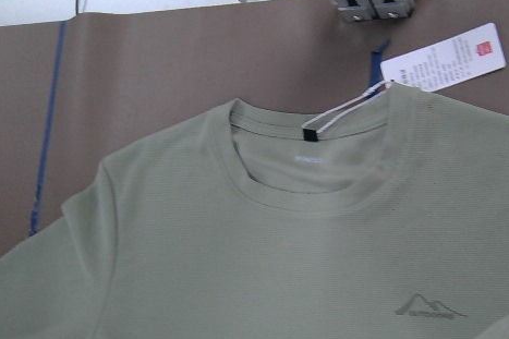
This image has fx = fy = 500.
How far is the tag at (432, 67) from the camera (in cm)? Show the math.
Real size ≈ 9.1 cm
Opposite edges: (394, 81), (499, 44)
Size in the image = √((499 − 394)² + (81 − 44)²) = 111 px
Depth = focal length × real size ÷ size in the image = 500 × 9.1 ÷ 111 = 41.0 cm
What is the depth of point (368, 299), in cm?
43.3
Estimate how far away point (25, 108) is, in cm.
60.8
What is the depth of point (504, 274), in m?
0.399
